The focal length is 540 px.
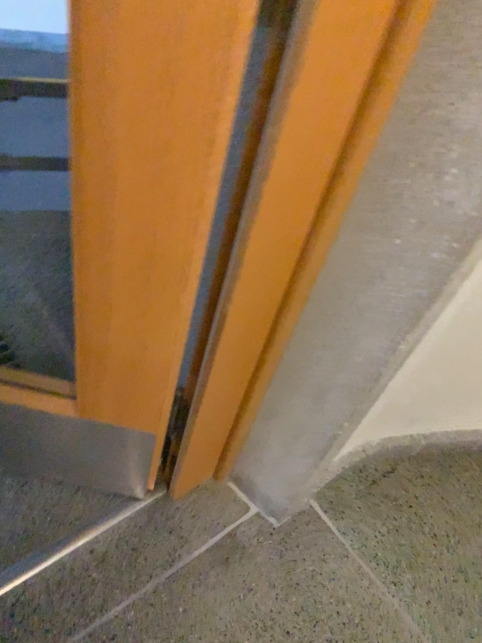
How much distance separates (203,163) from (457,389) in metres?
0.97

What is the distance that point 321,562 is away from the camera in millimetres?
1267

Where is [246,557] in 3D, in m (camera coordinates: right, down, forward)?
(0.01, 0.56, 1.24)

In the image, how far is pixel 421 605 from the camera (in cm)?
126

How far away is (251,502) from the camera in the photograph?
133cm

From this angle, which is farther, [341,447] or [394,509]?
[394,509]

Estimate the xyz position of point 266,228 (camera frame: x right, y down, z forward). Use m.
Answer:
(0.03, -0.11, 0.71)

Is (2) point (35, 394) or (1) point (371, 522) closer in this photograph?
(2) point (35, 394)

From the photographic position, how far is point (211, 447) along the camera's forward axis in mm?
1199

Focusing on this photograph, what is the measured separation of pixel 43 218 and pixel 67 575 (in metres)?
1.16

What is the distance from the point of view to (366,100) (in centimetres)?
62

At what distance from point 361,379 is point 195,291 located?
312 millimetres

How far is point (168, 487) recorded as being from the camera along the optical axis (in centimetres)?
126

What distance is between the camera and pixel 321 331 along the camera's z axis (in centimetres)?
89

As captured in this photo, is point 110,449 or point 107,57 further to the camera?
point 110,449

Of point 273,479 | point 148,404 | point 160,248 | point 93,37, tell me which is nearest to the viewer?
point 93,37

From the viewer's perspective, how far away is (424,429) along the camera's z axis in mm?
1468

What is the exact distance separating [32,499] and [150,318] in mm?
676

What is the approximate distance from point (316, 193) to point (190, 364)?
0.41 metres

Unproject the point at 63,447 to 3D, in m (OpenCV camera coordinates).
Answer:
(-0.38, 0.29, 1.16)

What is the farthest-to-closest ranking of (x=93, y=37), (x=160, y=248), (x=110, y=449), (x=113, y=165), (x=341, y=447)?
(x=110, y=449)
(x=341, y=447)
(x=160, y=248)
(x=113, y=165)
(x=93, y=37)

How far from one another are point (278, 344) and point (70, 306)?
0.83 meters

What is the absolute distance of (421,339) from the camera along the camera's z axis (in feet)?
3.43
